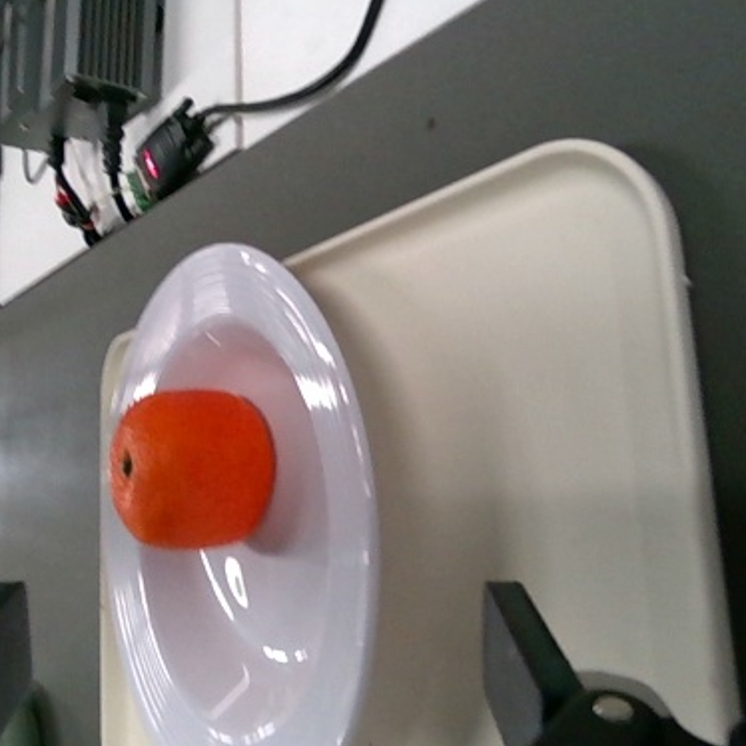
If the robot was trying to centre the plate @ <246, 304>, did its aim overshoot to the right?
yes
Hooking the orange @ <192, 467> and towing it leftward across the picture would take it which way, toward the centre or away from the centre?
away from the centre
